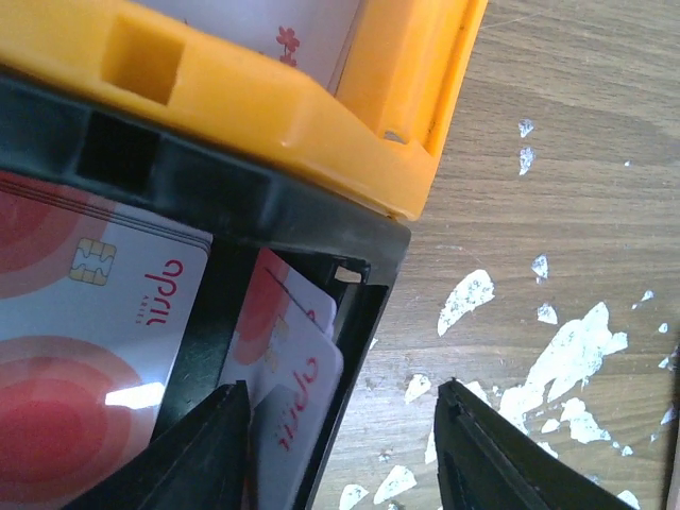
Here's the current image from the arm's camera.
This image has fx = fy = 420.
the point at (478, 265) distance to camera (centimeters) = 15
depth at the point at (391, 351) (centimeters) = 14
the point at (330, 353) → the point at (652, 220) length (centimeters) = 15
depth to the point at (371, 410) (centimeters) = 15
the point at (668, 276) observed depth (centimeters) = 17
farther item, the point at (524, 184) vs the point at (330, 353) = point at (524, 184)
